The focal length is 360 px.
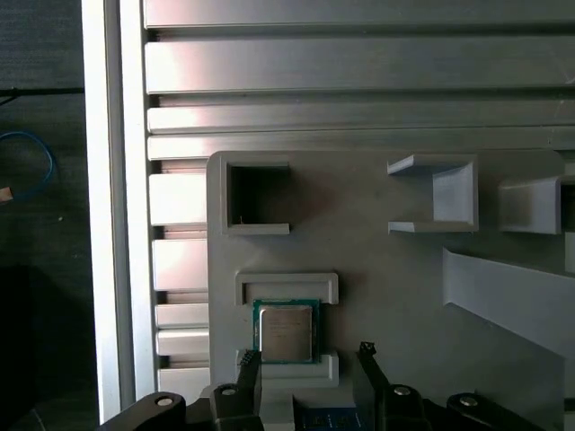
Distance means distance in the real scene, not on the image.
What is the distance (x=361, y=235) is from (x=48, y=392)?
1.256m

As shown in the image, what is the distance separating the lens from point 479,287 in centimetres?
18.1

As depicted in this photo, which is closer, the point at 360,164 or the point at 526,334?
the point at 526,334

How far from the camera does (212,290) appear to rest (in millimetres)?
212

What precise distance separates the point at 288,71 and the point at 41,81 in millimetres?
1175

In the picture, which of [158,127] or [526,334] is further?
[158,127]

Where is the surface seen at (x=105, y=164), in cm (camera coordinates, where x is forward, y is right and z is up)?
(21.4, -10.9, 3.4)

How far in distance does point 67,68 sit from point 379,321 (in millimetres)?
1226

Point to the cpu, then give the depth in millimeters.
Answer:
(286, 333), 199 millimeters

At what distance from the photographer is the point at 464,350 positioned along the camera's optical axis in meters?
0.217

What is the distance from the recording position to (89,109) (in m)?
0.213

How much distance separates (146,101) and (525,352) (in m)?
0.280

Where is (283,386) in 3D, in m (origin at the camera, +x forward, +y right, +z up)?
(0.204, -0.002, -0.096)

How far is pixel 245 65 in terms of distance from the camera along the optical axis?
0.216 m

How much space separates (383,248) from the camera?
0.214 meters

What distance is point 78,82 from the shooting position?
1.063 meters

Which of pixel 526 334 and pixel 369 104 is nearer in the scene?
pixel 526 334

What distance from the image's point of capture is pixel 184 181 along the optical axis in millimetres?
217
